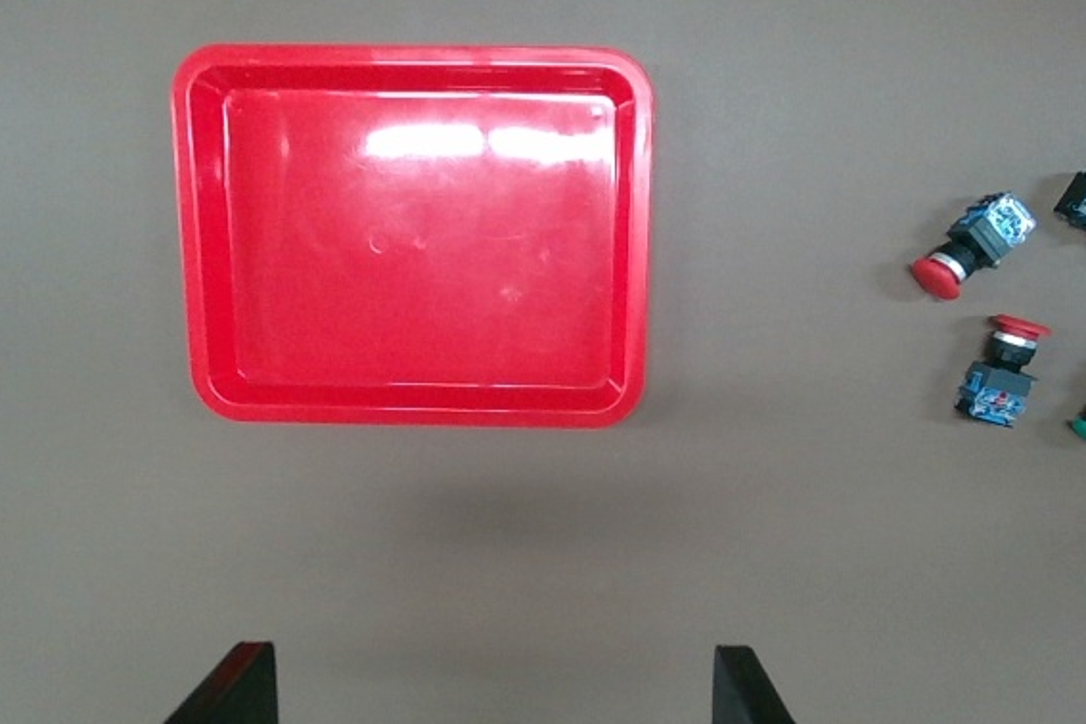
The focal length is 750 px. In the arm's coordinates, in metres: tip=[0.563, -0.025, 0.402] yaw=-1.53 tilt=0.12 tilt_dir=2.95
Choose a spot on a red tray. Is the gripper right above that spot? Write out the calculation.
Red tray: at (416, 223)
Going straight down, the gripper lands at: (546, 349)
Offset right in the picture ~ -0.094 m
Offset up in the picture ~ 0.096 m
Picture right, in the arm's axes = (cos(yaw), sin(yaw)) = (cos(-1.53), sin(-1.53)) = (0.041, -0.999)
Picture up, in the arm's axes = (-sin(yaw), cos(yaw)) = (0.999, 0.041)
Move = offset right * picture right + offset up * picture up = -0.094 * (0.041, -0.999) + 0.096 * (0.999, 0.041) = (0.092, 0.098) m
Target = tip + move = (0.563, -0.025) + (0.092, 0.098) = (0.655, 0.073) m
Length of the move = sqrt(0.092**2 + 0.098**2) = 0.134 m
Lined up (within 0.02 m)? 0.134 >= 0.02, so no
